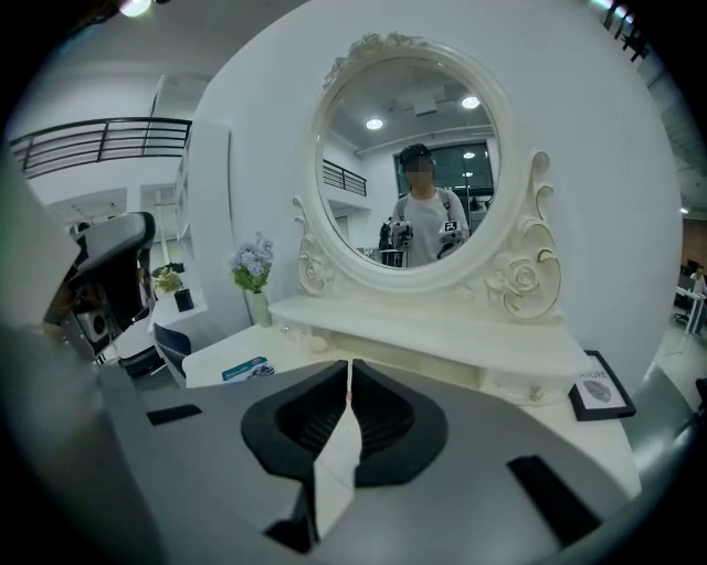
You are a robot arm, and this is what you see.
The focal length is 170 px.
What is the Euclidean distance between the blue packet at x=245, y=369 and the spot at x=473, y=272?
53.7 cm
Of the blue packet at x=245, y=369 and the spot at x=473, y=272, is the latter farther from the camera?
no
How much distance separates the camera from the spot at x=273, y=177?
54.2 cm
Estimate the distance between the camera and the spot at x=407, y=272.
35.0 cm
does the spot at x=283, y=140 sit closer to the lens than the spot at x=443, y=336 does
no
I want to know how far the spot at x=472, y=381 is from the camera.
24.9 cm
